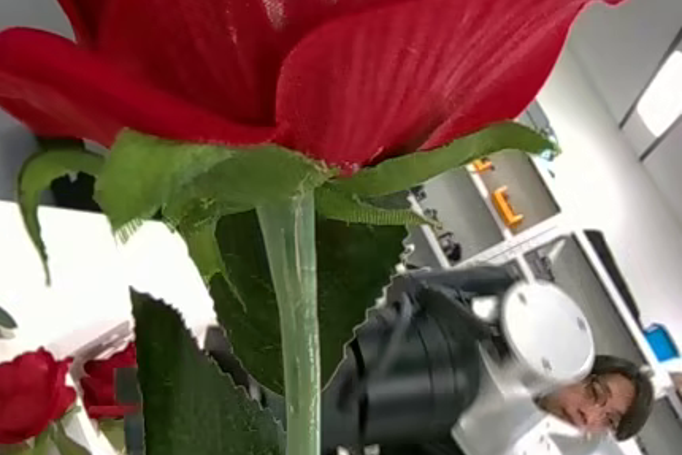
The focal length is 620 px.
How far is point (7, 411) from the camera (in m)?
0.50
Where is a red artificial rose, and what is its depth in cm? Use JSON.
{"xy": [22, 397], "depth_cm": 50.1}
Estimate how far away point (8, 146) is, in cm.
209.8
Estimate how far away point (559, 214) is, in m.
5.39
